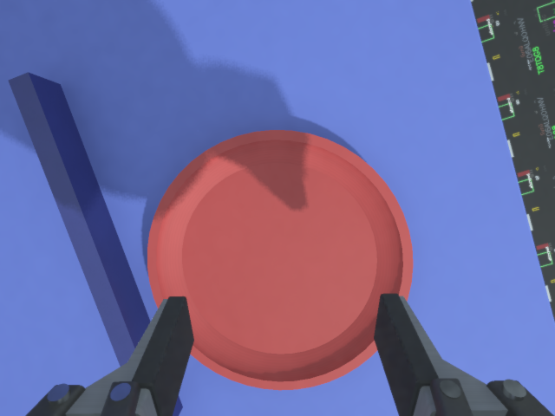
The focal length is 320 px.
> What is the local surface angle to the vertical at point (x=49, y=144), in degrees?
~89 degrees
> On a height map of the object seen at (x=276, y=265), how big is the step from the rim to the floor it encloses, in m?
~0.008 m
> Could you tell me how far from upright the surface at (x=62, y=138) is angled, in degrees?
~0 degrees
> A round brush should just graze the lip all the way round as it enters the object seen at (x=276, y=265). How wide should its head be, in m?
~0.121 m
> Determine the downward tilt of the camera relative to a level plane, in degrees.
~83 degrees
